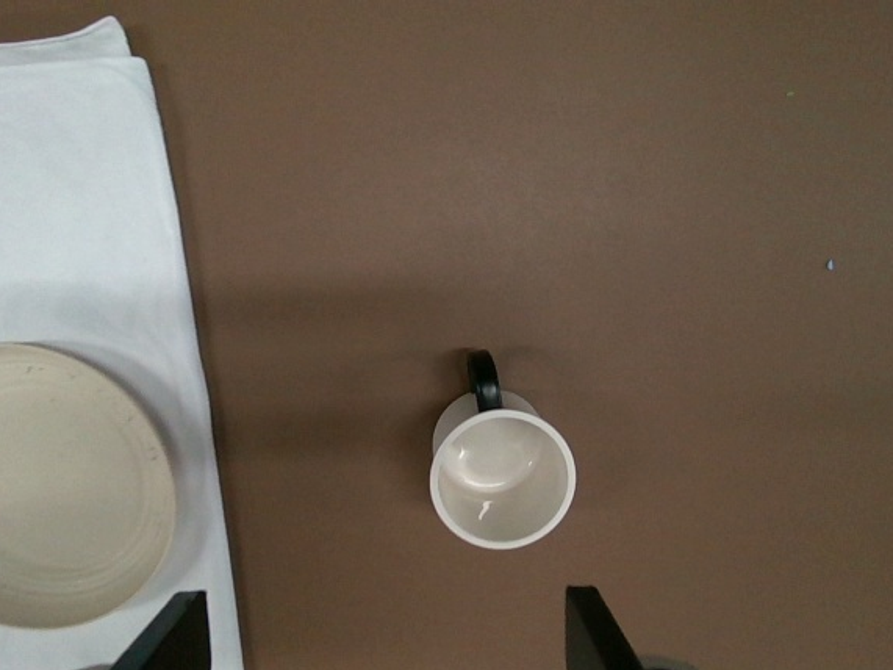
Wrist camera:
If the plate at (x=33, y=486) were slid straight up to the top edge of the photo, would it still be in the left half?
yes

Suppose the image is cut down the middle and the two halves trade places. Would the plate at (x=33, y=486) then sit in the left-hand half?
no

